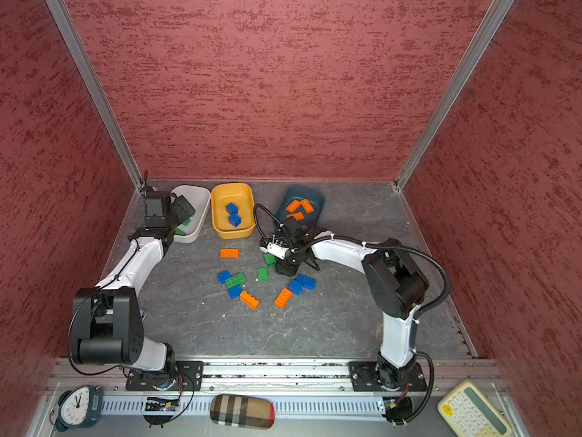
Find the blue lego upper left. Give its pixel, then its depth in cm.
(232, 208), 111.7 cm
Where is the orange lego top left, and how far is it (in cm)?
(224, 253), 99.6 cm
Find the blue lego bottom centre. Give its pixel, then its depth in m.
(235, 220), 1.072 m
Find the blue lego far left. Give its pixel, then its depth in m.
(225, 275), 0.947 m
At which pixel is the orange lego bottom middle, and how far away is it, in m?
(281, 301), 0.888 m
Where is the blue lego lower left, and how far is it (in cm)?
(234, 292), 90.8 cm
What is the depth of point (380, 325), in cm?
84.8
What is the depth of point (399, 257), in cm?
53.7
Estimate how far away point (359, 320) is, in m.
0.862
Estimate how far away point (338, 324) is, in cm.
85.1
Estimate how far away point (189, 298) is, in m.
0.897
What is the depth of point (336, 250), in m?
0.632
